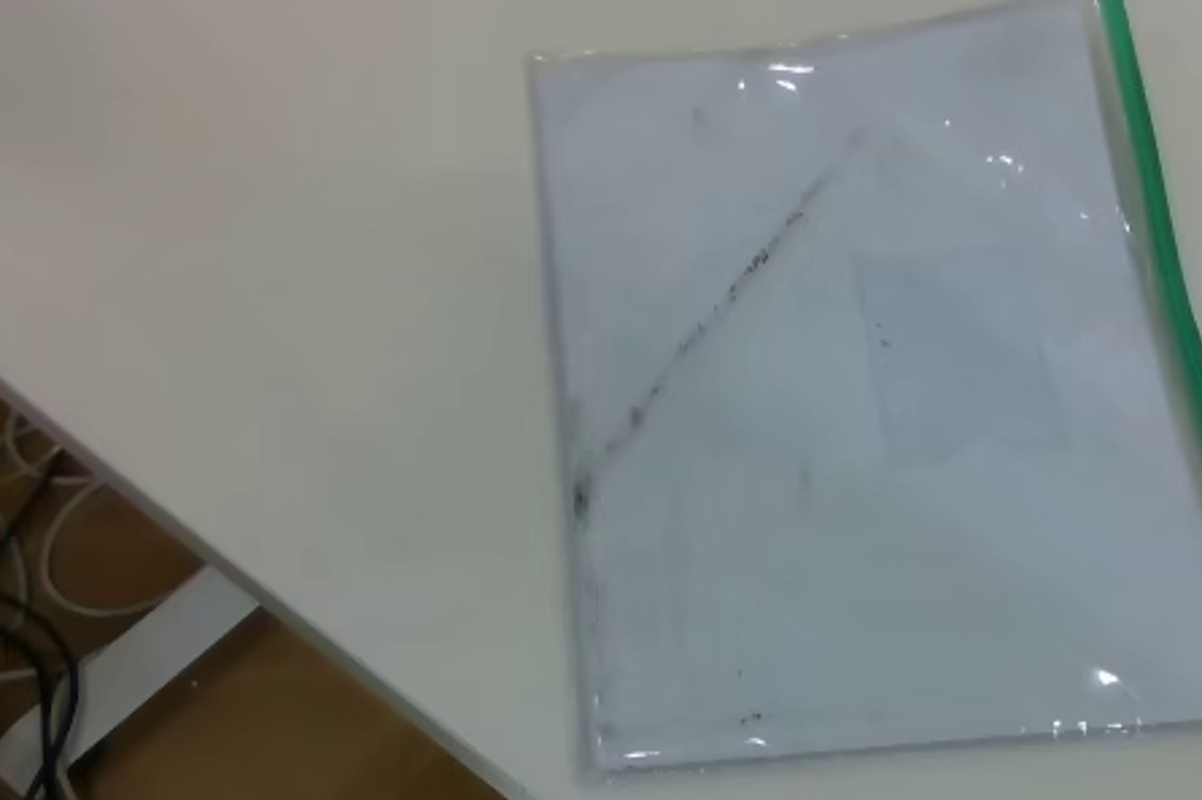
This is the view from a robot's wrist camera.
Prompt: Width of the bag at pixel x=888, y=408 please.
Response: ~0.220 m

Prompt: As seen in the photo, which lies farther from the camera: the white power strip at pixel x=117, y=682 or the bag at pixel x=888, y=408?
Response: the white power strip

